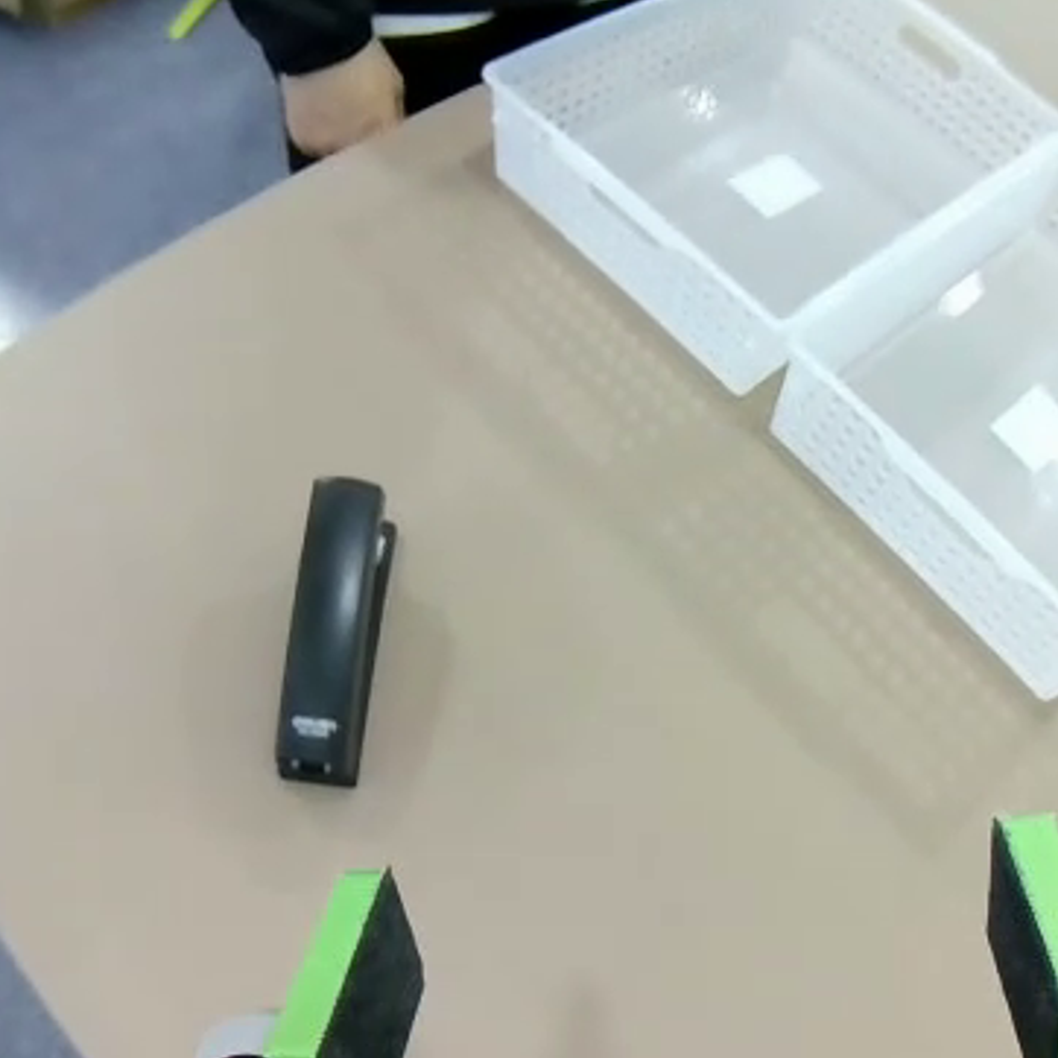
> Exceeds 2 cm in width: the black stapler at (352, 539)? Reply YES or NO.
YES.
